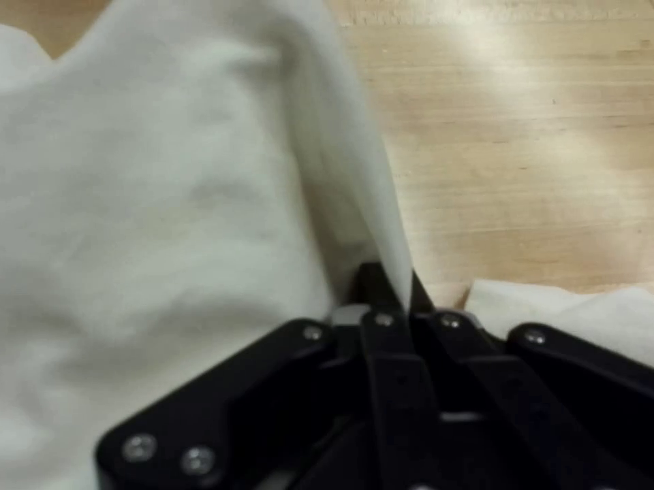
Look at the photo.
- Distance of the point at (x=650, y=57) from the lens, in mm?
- 263 mm
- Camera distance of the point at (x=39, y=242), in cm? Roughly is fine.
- 18 cm
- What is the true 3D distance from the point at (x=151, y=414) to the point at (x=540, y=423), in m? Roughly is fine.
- 0.07 m
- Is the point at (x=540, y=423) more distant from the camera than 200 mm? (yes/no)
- no
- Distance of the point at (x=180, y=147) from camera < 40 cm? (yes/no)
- yes
